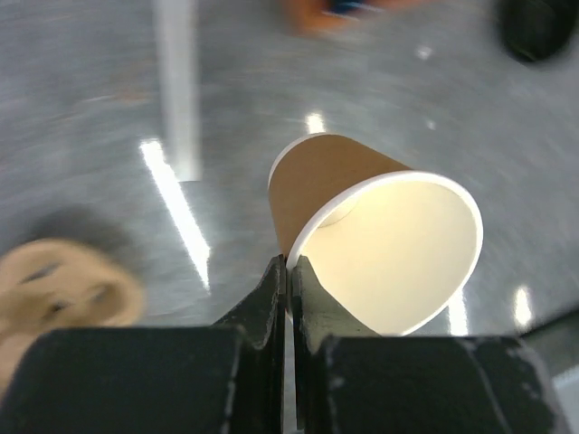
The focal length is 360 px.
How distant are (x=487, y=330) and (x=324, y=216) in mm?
476

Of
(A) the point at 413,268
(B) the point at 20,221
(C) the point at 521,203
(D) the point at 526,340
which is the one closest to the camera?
(A) the point at 413,268

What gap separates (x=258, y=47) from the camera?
290 millimetres

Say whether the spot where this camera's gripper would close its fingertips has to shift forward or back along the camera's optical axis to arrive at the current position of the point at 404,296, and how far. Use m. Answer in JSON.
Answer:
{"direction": "forward", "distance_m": 0.026}

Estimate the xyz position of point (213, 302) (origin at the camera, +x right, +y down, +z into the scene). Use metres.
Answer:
(-0.082, 0.085, 0.359)

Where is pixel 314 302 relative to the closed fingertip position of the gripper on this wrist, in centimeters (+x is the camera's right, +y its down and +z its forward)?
(0.7, 0.3, -5.7)

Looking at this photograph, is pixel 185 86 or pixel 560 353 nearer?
pixel 185 86

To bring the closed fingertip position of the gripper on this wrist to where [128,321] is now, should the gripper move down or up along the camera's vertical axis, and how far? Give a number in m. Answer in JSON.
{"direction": "down", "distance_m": 0.068}

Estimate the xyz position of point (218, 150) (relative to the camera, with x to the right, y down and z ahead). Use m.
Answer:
(-0.067, -0.059, 0.310)

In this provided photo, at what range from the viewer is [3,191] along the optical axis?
10.86 inches

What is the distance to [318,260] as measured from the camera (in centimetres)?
19.8

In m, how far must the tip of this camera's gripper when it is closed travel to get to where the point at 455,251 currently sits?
0.077

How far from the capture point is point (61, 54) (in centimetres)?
25.6

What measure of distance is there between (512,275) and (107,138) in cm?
49.5

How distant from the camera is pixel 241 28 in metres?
0.282

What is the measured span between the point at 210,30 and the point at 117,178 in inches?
5.60

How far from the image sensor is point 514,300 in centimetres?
48.3

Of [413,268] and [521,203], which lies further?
[521,203]

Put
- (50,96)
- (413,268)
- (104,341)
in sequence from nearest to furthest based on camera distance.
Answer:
(104,341), (413,268), (50,96)

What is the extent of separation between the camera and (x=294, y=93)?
0.310m

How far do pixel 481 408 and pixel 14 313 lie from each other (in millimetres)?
356

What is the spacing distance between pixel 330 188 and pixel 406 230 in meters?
0.074

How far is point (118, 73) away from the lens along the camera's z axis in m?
0.270

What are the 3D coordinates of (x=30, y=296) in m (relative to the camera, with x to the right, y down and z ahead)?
(-0.225, 0.066, 0.298)

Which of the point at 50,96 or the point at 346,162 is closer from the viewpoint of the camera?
the point at 346,162

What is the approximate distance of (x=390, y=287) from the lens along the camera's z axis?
18.1 centimetres

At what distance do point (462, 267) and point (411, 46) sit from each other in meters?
0.245
